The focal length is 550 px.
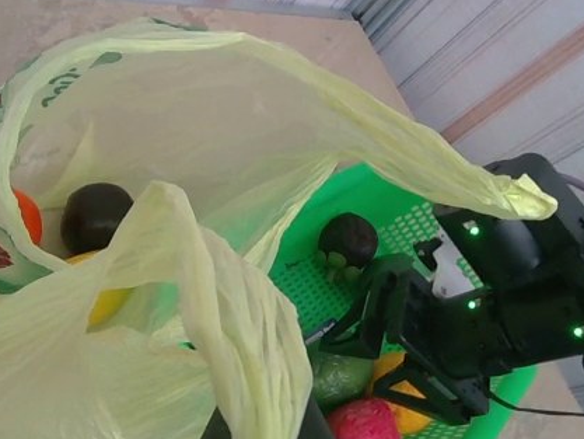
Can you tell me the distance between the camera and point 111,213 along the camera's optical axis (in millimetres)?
416

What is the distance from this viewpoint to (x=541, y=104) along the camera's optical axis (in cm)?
76.7

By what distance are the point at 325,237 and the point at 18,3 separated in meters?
0.393

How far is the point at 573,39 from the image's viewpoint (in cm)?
72.4

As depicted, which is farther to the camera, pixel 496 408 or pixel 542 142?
pixel 542 142

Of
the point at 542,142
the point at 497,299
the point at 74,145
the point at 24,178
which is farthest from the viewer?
the point at 542,142

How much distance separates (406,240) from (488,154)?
0.936ft

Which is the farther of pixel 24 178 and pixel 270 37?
pixel 270 37

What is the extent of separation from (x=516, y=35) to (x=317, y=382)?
1.905ft

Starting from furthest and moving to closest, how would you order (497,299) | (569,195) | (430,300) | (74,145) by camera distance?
(74,145) → (430,300) → (497,299) → (569,195)

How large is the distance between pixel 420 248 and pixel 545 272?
137 mm

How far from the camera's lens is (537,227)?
0.325 meters

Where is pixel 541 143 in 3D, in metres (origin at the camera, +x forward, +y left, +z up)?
(0.777, -0.346, 0.106)

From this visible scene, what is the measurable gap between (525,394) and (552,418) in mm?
46

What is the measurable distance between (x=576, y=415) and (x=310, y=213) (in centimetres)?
47.1

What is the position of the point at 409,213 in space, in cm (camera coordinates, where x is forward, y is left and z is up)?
(62.7, -13.2, 0.7)

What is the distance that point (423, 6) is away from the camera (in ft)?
2.826

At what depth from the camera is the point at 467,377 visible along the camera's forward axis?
390 mm

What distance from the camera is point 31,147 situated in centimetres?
45.7

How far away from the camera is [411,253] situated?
630mm

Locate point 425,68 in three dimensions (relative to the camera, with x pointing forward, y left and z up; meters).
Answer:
(0.881, -0.213, 0.244)

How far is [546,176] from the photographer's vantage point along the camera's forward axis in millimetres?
329

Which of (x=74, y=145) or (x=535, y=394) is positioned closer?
(x=74, y=145)
